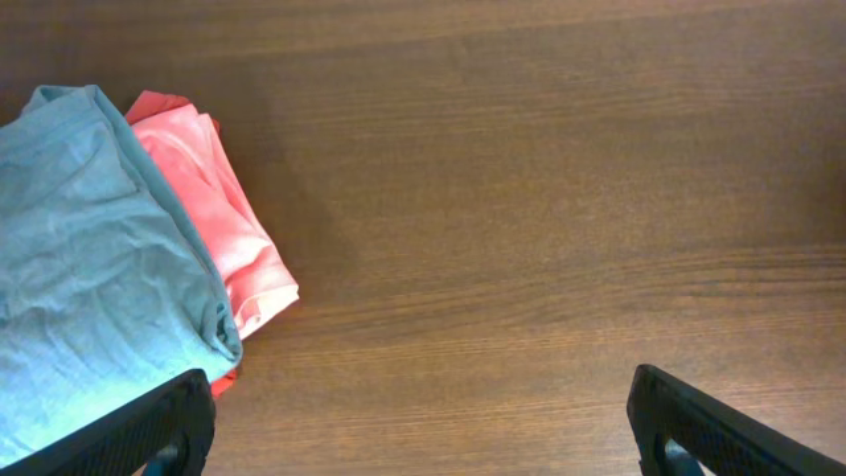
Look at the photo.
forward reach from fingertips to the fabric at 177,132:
9.5 in
